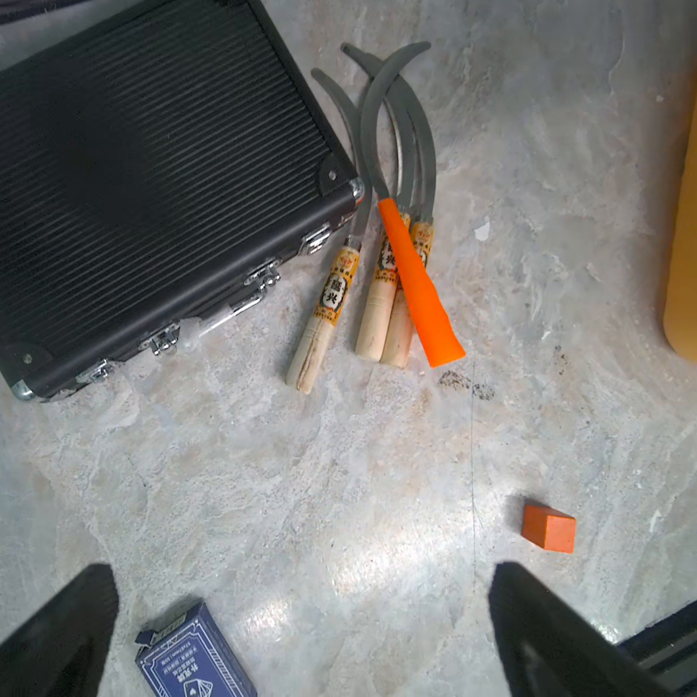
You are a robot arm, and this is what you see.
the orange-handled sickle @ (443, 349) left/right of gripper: right
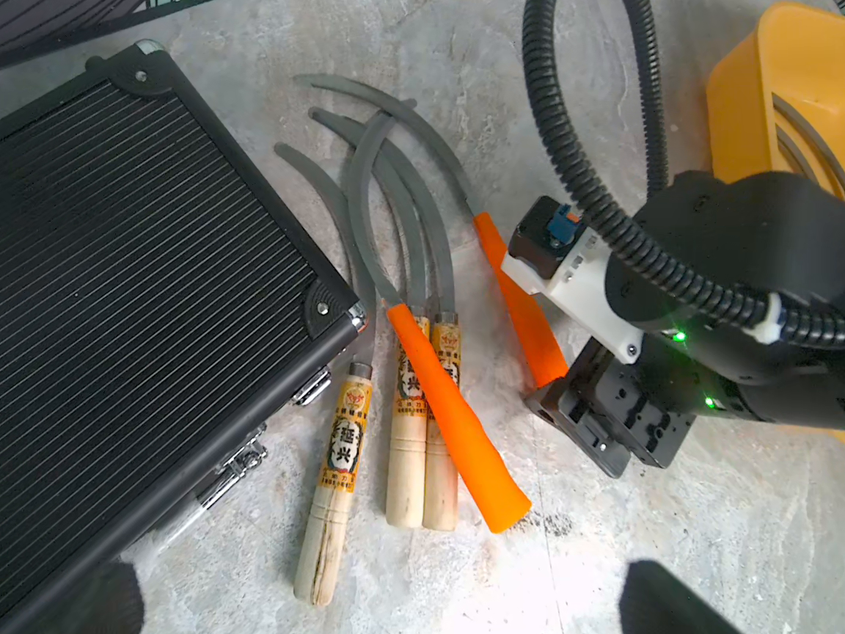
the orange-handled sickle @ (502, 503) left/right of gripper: right
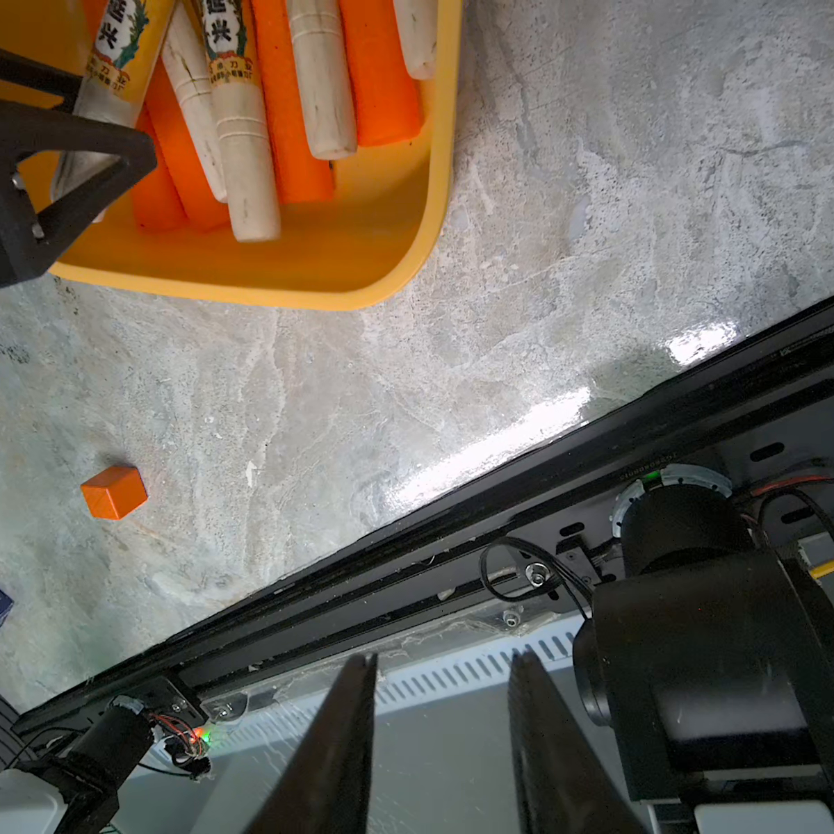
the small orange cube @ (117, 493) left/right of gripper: left
